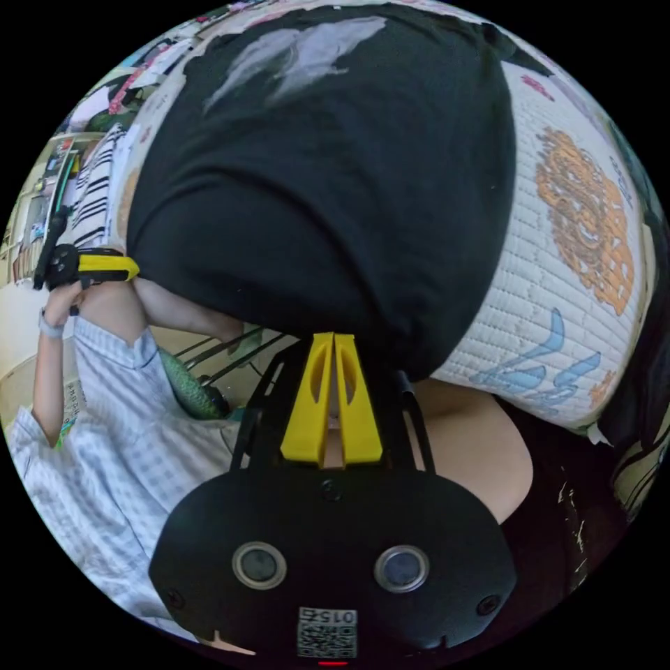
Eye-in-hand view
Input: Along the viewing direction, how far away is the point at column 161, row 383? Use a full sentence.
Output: Along the camera's viewing axis, the point at column 161, row 383 is 26.7 centimeters out.
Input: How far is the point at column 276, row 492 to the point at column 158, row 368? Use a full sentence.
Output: The Euclidean distance from the point at column 276, row 492 to the point at column 158, row 368 measures 38.4 centimeters.
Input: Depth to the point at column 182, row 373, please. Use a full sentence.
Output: The point at column 182, row 373 is at a depth of 29.5 centimeters.
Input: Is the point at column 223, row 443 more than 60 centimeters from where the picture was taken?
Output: No.
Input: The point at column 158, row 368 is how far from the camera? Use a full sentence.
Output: Looking through the camera, the point at column 158, row 368 is about 27.3 centimeters away.
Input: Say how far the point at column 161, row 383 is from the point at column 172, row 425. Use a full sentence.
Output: Going straight from the point at column 161, row 383 to the point at column 172, row 425 covers 9.8 centimeters.
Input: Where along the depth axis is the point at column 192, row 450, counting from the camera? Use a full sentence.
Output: Looking through the camera, the point at column 192, row 450 is about 20.3 centimeters away.
